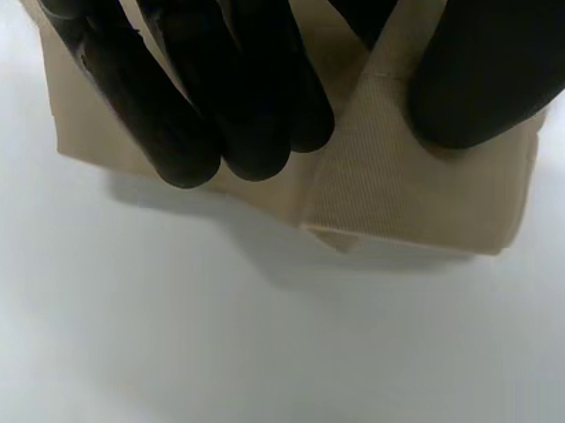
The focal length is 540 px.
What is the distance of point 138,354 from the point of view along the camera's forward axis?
0.197 metres

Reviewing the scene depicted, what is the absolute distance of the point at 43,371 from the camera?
0.671ft

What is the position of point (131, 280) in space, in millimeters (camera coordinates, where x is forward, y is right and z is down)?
(206, -56, 25)

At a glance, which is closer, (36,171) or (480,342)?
(480,342)

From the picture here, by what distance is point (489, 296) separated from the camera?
0.171 meters

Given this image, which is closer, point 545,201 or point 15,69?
point 545,201

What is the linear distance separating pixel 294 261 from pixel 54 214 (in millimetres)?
102

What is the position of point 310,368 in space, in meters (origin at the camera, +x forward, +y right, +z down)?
(0.180, 0.010, 0.052)

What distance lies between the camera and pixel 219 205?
8.06 inches

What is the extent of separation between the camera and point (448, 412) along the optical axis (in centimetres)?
16.6

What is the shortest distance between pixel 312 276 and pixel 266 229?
0.025 meters

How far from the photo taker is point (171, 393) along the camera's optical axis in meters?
0.190

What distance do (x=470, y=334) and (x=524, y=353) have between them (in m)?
0.017

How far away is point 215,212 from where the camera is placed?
20.5 cm

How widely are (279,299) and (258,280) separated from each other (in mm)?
10

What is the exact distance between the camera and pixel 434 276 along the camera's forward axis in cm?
17.7

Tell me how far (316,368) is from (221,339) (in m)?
0.035

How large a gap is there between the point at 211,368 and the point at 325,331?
42 mm

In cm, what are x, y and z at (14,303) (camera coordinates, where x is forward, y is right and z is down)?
(21.5, -10.3, 3.5)

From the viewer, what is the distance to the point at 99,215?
217 mm

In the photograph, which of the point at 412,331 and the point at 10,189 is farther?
the point at 10,189
